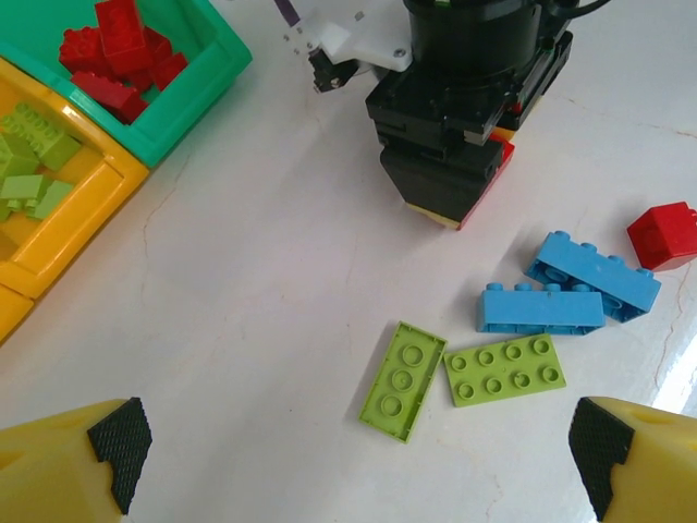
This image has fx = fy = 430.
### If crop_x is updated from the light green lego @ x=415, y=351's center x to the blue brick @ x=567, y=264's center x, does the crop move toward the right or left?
right

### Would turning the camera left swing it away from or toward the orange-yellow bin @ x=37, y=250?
toward

